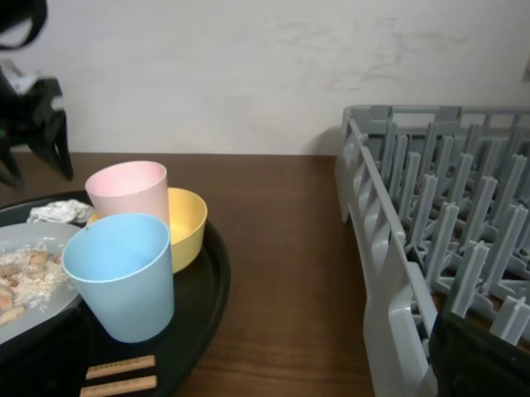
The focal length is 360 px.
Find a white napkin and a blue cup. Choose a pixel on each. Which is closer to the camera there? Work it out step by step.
White napkin: pixel (71, 211), depth ≈ 43.1 cm
Blue cup: pixel (118, 251), depth ≈ 30.2 cm
Comparison: 30.2 < 43.1
Closer to the camera: blue cup
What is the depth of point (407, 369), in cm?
19.7
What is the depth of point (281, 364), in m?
0.273
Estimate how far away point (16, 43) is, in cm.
56.9
